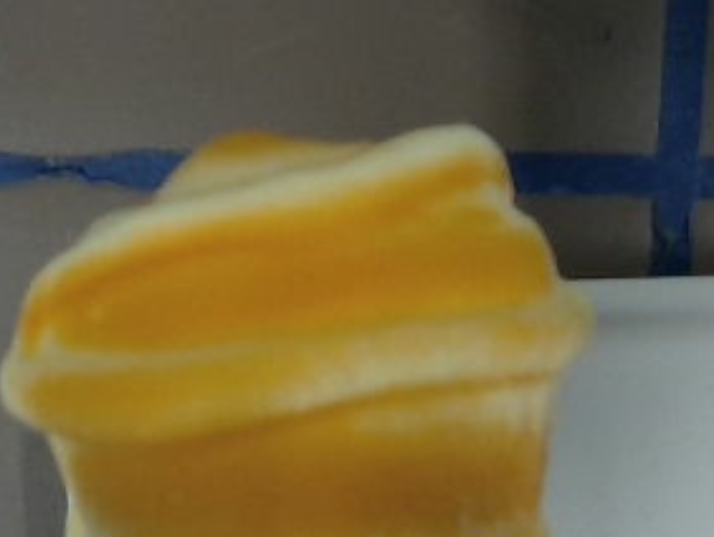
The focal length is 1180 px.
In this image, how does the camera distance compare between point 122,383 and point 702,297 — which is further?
point 702,297

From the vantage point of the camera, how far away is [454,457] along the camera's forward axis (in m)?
0.118

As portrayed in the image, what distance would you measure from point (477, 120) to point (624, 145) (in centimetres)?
3.5

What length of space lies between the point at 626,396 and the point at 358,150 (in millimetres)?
178

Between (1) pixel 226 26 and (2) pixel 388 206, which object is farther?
(1) pixel 226 26

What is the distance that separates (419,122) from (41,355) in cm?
16.6

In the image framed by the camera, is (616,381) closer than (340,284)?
No

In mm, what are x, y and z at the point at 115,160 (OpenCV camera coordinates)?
(-56, -25, 268)

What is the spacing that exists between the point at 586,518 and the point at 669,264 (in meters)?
0.064

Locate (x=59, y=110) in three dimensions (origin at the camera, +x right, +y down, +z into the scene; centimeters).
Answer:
(-6.8, -3.6, 26.5)

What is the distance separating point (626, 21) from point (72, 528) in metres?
0.198

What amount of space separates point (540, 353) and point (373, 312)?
1.8cm

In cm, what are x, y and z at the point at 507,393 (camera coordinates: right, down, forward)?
(1.5, 1.2, 12.1)

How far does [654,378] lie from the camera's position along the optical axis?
291 millimetres

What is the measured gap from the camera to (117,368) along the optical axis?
0.117m

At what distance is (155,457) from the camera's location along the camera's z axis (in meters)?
0.115

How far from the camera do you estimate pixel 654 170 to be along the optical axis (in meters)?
0.284

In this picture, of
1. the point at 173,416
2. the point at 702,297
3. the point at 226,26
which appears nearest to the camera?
the point at 173,416

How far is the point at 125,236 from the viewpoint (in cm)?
12.3

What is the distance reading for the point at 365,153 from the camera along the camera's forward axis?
5.08 inches

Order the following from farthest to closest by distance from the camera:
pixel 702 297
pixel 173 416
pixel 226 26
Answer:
1. pixel 702 297
2. pixel 226 26
3. pixel 173 416

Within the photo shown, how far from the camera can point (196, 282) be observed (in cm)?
11.9

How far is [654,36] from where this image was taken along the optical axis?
0.279 meters
